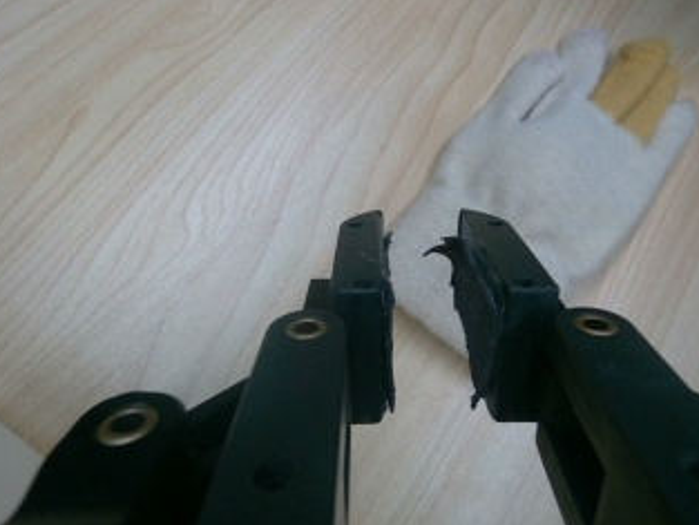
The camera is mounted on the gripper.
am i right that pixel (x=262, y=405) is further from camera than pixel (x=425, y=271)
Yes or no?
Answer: No
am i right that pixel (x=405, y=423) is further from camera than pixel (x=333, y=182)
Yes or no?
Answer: No
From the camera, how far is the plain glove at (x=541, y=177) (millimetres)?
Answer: 193
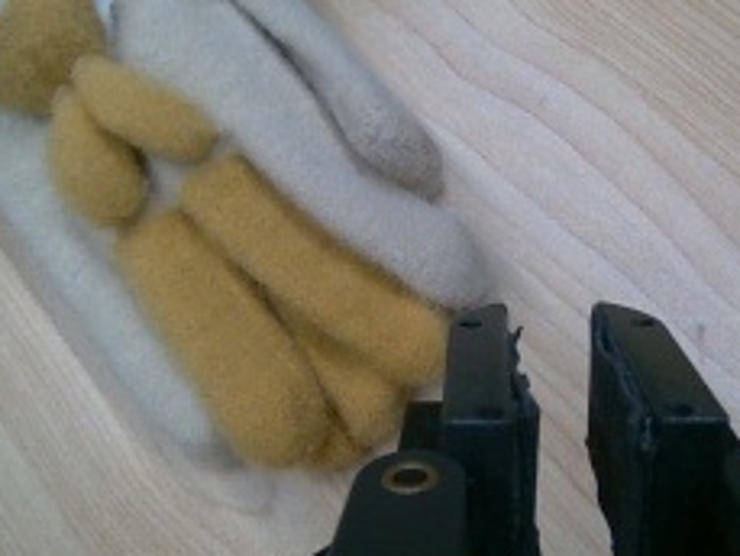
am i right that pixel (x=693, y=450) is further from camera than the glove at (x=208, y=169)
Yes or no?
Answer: No
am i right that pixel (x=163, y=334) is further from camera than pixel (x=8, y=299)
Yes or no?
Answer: No
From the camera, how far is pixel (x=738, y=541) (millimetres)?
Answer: 61
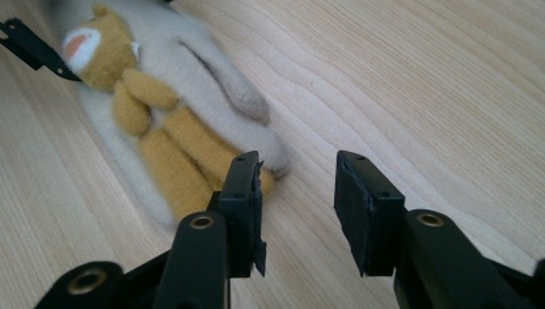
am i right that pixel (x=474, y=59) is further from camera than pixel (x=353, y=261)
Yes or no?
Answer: Yes
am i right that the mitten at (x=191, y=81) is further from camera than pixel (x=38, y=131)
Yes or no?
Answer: No
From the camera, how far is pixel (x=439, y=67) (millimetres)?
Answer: 190
